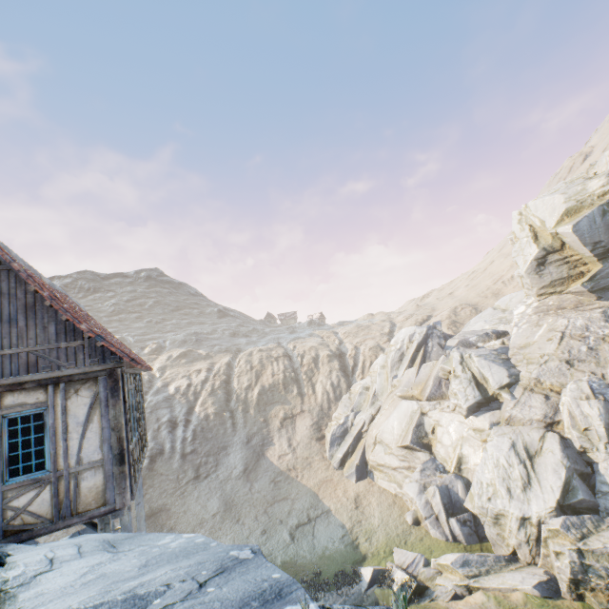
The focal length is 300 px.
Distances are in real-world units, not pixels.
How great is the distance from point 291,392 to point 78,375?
33.4 meters

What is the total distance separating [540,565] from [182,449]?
27.7 m

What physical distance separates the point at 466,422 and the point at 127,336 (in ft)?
213

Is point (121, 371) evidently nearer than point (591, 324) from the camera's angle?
Yes

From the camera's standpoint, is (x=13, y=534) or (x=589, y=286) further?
(x=589, y=286)

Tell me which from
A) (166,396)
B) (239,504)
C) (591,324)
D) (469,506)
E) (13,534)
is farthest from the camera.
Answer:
(166,396)

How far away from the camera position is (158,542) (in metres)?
4.98

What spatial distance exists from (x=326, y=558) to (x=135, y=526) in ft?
45.8

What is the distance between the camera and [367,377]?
36.2 metres

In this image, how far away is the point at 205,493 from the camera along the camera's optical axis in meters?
24.9

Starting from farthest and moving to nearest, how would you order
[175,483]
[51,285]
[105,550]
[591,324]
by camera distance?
[175,483] > [591,324] > [51,285] > [105,550]

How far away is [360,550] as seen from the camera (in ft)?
58.5

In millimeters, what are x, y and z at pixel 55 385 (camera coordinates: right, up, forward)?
(-5388, -1762, 6594)

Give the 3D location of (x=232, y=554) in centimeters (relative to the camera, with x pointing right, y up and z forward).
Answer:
(-95, -330, 403)

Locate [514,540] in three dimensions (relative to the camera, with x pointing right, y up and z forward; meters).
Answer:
(10.23, -11.48, 14.84)

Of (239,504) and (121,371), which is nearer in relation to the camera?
(121,371)

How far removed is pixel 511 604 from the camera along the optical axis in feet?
40.4

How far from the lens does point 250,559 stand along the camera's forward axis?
3.92 meters

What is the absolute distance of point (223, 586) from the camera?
344cm

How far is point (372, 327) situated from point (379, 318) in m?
11.4

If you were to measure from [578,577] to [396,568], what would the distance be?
7752 millimetres

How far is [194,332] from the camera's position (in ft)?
213

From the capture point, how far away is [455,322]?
43719mm
